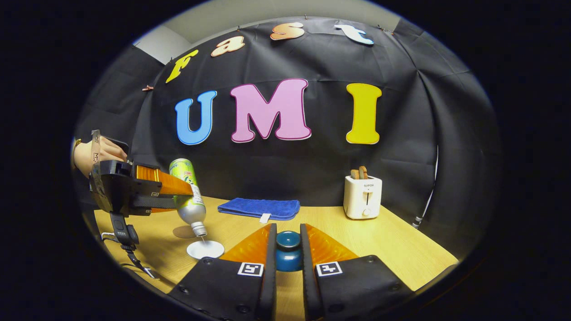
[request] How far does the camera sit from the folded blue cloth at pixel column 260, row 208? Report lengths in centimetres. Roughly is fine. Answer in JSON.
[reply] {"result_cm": 62}
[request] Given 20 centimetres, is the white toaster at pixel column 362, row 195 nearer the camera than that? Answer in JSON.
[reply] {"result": false}
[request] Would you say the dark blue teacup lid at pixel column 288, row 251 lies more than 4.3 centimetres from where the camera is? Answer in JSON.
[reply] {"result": true}
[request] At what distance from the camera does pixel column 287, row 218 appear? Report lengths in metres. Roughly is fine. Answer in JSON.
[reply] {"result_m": 0.54}
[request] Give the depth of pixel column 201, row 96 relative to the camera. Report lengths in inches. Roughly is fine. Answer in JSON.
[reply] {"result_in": 27}
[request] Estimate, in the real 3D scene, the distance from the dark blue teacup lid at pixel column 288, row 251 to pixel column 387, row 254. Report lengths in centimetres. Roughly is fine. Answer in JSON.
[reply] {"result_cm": 32}
